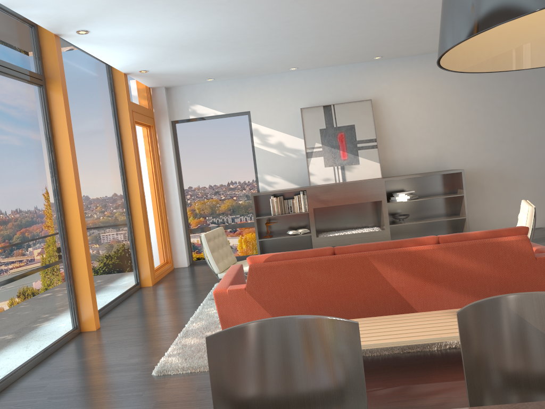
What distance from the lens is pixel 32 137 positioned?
462 cm

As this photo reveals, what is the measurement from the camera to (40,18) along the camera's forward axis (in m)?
4.45

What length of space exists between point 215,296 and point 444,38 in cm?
301

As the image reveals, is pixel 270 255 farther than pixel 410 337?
Yes

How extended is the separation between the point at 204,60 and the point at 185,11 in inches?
78.6

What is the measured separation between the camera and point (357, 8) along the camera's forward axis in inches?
206

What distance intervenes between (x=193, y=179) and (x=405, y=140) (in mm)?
3756

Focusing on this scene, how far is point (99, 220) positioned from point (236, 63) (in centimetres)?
305

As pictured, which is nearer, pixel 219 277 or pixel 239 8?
pixel 239 8

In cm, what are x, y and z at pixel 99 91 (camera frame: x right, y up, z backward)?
(-234, 146, -637)

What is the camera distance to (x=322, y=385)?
4.99ft

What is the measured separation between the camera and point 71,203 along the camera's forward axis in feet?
16.4

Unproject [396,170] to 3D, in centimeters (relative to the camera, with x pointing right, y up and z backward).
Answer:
(213, 51, -814)

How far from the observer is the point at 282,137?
821 cm

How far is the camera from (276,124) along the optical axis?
8.20m

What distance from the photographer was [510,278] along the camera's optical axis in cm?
340

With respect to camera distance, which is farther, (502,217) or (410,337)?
(502,217)

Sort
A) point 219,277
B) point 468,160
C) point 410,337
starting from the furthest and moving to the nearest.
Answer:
point 468,160 → point 219,277 → point 410,337

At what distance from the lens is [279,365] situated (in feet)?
5.10

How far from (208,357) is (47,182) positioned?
3.99 m

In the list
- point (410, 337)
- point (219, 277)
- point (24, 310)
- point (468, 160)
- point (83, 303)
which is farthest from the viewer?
point (468, 160)

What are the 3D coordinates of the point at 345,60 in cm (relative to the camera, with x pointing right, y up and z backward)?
(120, 229, -773)

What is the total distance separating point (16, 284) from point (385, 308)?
10.2 ft
